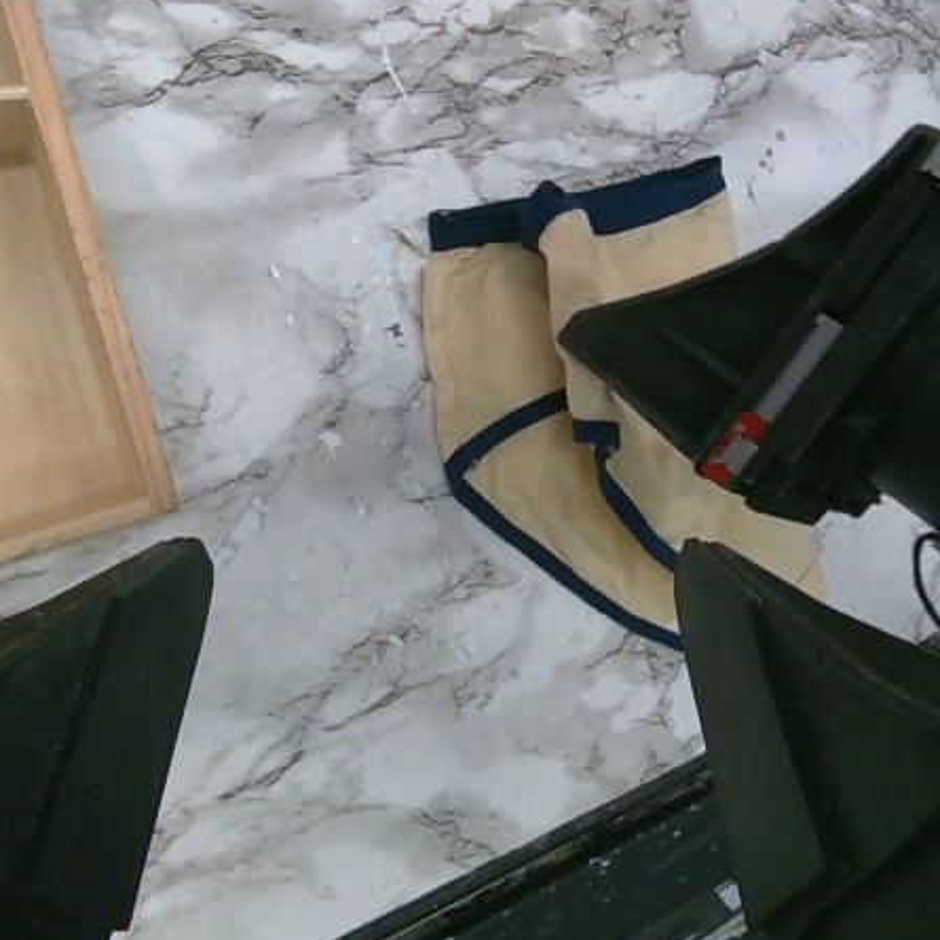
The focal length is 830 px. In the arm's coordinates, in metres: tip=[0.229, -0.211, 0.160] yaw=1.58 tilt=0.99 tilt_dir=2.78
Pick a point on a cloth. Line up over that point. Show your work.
Cloth: at (548, 457)
Spot straight below the gripper: (246, 521)
Error right in the image ≈ 0.118 m
Error up in the image ≈ 0.022 m
Image right, in the arm's axes = (cos(yaw), sin(yaw)) = (cos(1.58), sin(1.58)) = (-0.009, 1.000)
Image up, in the arm's axes = (-sin(yaw), cos(yaw)) = (-1.000, -0.009)
Move = error right × image right + error up × image up = 0.118 × (-0.009, 1.000) + 0.022 × (-1.000, -0.009) = (-0.023, 0.118) m
Goal = tip + move = (0.229, -0.211) + (-0.023, 0.118) = (0.206, -0.093) m
Distance to move = √((-0.023)² + 0.118²) = 0.120 m
Lined up already (within 0.02 m)? 0.120 ≥ 0.02, so no
